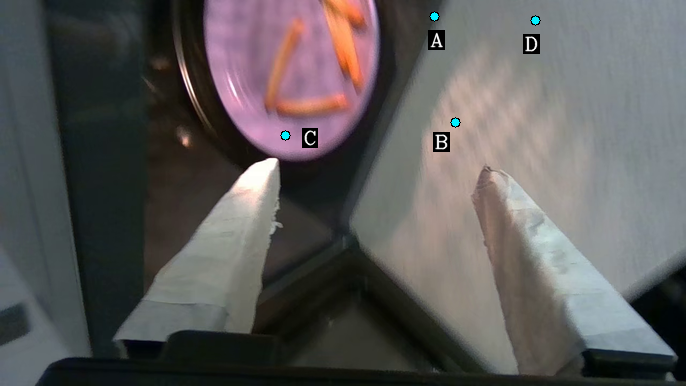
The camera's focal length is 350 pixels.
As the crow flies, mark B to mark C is 16.6 centimetres.
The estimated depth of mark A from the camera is 28.3 centimetres.
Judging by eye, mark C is 35.1 centimetres from the camera.
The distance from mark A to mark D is 7.7 centimetres.
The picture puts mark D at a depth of 24.5 centimetres.
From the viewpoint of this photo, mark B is 29.9 centimetres away.
